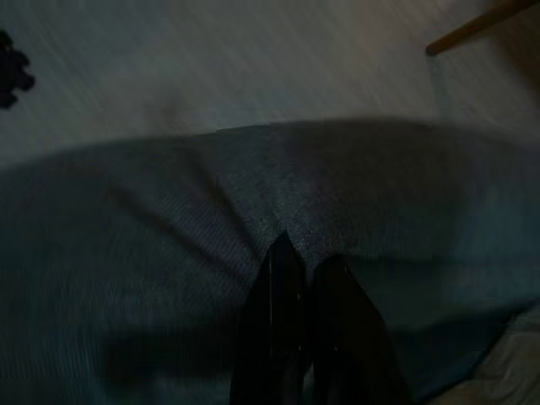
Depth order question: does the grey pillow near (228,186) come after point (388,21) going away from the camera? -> No
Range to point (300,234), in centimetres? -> Depth: 9.0 centimetres.
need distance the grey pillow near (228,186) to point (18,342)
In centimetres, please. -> Close to 7.4 centimetres.
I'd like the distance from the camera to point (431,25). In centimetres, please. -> Close to 62.4 centimetres.
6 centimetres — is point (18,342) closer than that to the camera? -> No
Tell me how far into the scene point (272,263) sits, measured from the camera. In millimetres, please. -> 83 millimetres, roughly.
